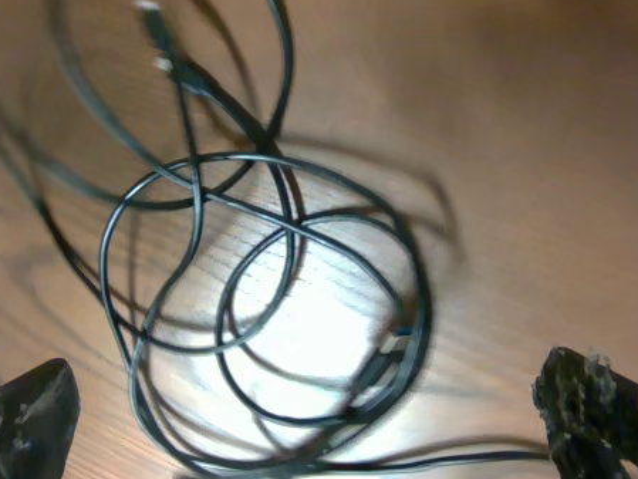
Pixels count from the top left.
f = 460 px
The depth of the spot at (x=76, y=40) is 10 inches.
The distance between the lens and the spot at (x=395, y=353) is 10 inches.
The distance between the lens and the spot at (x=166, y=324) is 11 inches.
